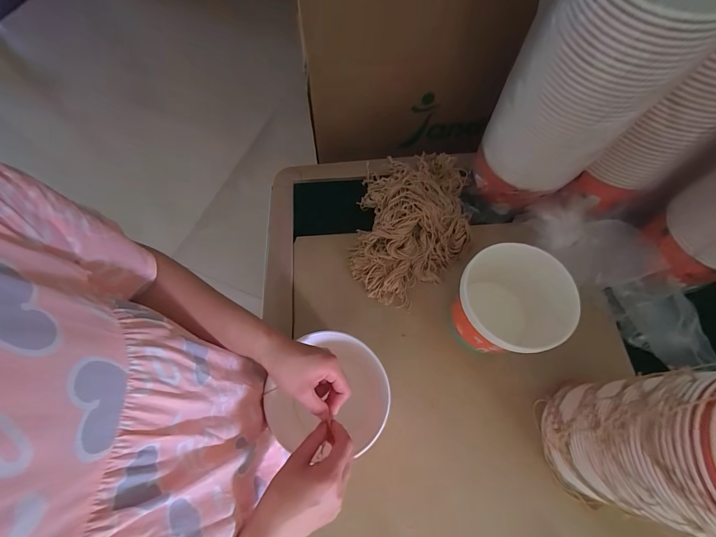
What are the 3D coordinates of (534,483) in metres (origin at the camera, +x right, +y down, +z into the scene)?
(0.271, 0.330, 0.502)

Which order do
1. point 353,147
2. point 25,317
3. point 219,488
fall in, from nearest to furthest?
point 25,317 < point 219,488 < point 353,147

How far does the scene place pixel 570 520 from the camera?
1.572 feet

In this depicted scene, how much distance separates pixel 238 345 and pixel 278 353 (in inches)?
1.84

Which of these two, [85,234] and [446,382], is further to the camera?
[446,382]

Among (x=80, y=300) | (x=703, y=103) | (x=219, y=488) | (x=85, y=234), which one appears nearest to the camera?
(x=80, y=300)

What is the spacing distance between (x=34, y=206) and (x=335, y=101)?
0.645m

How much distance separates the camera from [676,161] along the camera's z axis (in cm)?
49.0

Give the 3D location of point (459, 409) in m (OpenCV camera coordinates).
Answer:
(0.177, 0.246, 0.571)

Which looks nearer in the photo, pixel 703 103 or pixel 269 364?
pixel 269 364

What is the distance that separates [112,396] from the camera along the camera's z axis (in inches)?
8.61

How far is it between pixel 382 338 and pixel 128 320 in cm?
43.3

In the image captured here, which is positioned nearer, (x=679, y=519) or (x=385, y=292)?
(x=679, y=519)

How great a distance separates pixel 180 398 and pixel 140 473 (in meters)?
0.054

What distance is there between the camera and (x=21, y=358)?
0.594 ft

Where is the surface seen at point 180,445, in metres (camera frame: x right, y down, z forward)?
(-0.145, 0.145, 0.268)

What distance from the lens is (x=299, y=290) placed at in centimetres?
65.1

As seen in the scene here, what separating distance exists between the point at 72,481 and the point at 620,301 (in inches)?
28.45

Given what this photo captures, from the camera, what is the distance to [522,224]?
618mm

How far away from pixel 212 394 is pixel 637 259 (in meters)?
0.707

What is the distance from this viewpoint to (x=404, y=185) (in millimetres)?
618

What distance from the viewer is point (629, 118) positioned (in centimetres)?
39.8

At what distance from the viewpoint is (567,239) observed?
0.577 m
